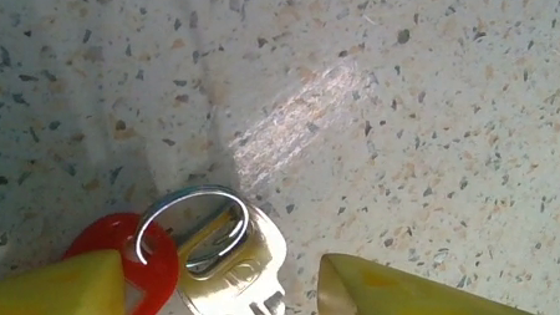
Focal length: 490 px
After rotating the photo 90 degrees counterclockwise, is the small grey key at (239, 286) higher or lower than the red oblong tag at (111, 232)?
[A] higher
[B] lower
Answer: A
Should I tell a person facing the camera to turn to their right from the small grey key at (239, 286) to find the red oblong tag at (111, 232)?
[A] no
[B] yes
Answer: B
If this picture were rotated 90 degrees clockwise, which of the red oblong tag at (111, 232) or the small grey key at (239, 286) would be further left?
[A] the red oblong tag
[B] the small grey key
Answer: B
